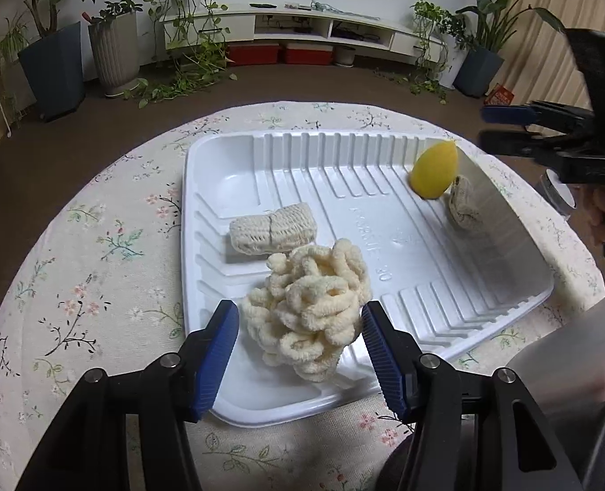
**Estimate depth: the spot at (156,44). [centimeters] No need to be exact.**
The spot at (156,44) appears at a camera distance of 113 centimeters.

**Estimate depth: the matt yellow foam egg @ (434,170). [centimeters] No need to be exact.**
The matt yellow foam egg @ (434,170) appears at a camera distance of 22 centimeters.

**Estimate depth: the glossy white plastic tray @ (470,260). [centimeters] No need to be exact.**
The glossy white plastic tray @ (470,260) appears at a camera distance of 20 centimeters.

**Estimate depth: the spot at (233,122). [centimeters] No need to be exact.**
The spot at (233,122) appears at a camera distance of 26 centimeters.

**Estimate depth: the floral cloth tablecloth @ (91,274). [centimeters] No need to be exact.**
The floral cloth tablecloth @ (91,274) appears at a camera distance of 15 centimeters.

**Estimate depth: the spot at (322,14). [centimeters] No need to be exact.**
The spot at (322,14) appears at a camera distance of 124 centimeters.

